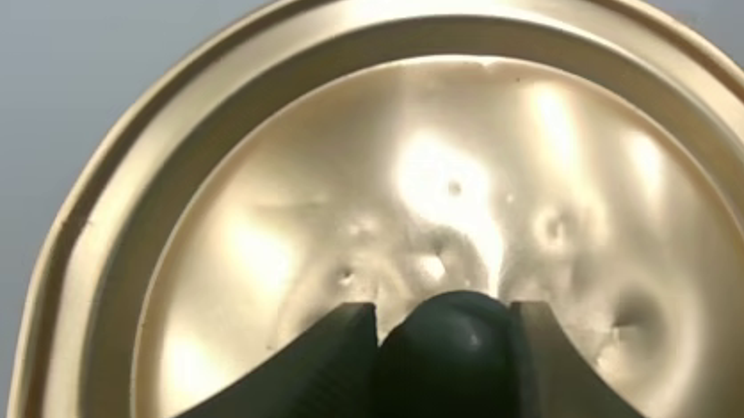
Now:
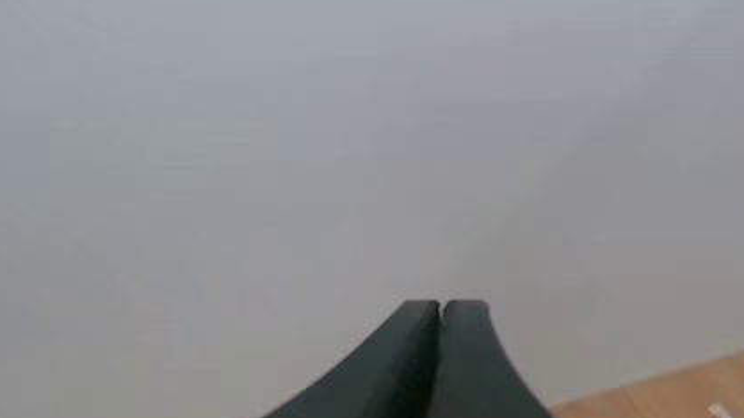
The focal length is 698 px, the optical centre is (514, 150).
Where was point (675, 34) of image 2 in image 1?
[705, 2]
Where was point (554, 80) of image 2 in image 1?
hidden
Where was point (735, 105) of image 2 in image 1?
out of view
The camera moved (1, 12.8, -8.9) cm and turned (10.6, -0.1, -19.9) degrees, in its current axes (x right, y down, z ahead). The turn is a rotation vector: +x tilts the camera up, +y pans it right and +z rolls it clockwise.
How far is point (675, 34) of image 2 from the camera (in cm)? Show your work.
Match in image 1: (705, 2)
Lens distortion: small
Corrected for the turn = (705, 2) rotated by (-10.6, 0.1, 19.9) degrees = (720, 203)
Disparity in y = 203 - 34 = 169 px
Pixels from centre = 203 - 150 = 53 px
Depth = (focal length * move down - pixels from centre * move ahead) / disparity = (698 * 12.8 - 53 * (-8.9)) / 169 = (8934.4 - (-471.7)) / 169 = 9406.1 / 169 = 55.7 cm
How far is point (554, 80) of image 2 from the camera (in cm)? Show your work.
Match in image 1: hidden, so can't triangulate
Depth by eye ≈ 53.6 cm
